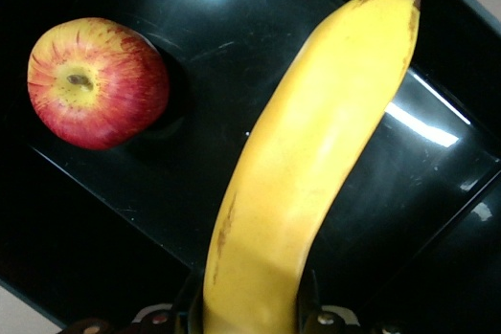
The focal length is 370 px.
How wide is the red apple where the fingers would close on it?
Roughly 7.3 centimeters.
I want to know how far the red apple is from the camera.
Roughly 19.2 centimeters.
